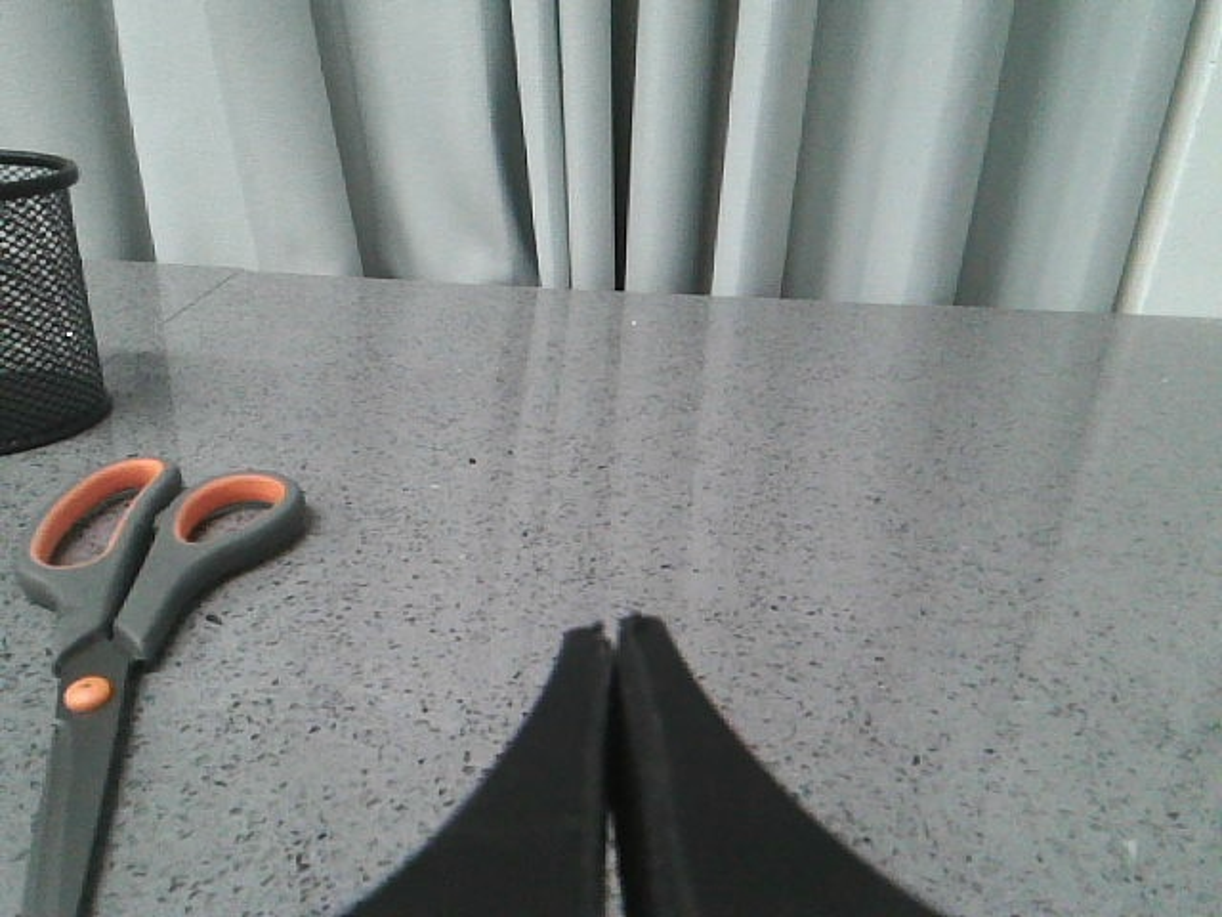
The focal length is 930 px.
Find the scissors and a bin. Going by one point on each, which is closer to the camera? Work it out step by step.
Scissors: at (121, 612), depth ≈ 25.2 cm
Bin: at (42, 295), depth ≈ 34.9 cm
Depths: 25.2 < 34.9
Closer to the camera: scissors
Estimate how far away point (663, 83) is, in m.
0.58
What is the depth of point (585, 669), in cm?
9.8
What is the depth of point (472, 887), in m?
0.06
